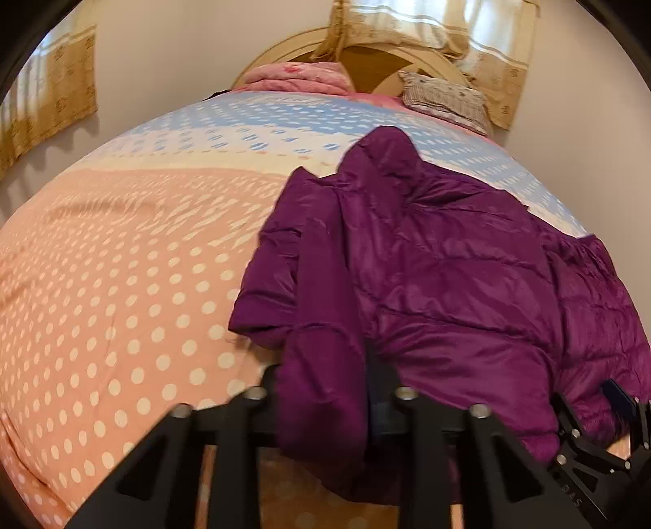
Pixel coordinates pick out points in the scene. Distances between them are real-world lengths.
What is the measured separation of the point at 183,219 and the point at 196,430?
201 millimetres

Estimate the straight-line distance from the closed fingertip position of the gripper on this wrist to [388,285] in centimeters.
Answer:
4.9

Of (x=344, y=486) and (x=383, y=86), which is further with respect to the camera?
(x=383, y=86)

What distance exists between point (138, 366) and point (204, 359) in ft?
0.149

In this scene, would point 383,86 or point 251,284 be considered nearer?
point 251,284

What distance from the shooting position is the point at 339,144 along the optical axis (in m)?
0.396

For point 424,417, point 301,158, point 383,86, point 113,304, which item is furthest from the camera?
point 383,86

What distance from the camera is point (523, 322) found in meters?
0.118

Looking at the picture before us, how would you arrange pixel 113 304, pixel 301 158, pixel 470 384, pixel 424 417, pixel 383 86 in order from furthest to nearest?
pixel 383 86 → pixel 301 158 → pixel 113 304 → pixel 470 384 → pixel 424 417

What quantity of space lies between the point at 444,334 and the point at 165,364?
0.156m

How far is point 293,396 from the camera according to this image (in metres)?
0.071

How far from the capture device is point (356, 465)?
67 millimetres

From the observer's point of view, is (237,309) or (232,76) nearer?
(237,309)

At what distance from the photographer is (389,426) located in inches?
2.53

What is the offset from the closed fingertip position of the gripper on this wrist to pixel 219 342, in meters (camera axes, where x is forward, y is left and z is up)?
(0.003, 0.062, -0.001)

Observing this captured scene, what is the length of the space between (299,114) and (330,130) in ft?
0.582

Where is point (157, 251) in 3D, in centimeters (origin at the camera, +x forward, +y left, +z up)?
(17.3, 14.1, 2.4)

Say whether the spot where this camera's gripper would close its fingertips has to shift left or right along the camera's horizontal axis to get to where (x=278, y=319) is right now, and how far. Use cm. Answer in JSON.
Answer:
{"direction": "left", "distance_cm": 2.2}

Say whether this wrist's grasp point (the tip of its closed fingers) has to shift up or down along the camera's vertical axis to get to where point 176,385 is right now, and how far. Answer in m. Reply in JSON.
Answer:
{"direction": "down", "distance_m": 0.023}

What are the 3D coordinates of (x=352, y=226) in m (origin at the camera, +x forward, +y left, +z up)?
(0.149, -0.015, 0.033)

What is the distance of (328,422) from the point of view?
2.56 inches

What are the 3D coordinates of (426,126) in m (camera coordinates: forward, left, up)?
(0.754, -0.372, 0.575)

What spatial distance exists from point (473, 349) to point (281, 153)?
0.350m

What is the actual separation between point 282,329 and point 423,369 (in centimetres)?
7.2

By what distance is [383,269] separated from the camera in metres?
0.145

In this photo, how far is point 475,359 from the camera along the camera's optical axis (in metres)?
0.110

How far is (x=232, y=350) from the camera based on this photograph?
0.430 feet
